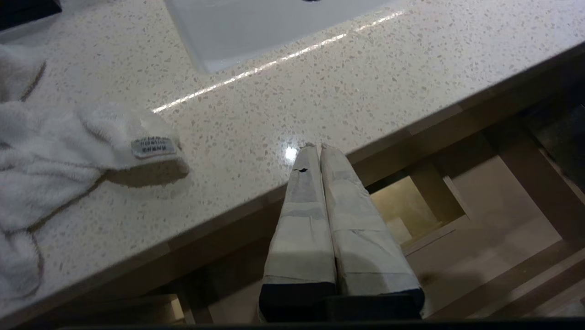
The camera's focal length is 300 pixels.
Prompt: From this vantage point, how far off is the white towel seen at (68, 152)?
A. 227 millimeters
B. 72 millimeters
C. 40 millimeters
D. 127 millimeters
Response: A.

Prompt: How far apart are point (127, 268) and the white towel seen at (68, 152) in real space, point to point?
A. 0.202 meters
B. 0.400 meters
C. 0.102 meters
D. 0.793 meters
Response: C.

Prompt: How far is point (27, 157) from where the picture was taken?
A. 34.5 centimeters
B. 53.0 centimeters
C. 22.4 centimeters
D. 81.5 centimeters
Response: C.

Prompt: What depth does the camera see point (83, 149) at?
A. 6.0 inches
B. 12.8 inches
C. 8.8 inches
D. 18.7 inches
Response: C.

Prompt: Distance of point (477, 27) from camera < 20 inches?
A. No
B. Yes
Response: B.

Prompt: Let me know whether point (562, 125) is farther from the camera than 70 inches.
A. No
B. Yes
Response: A.

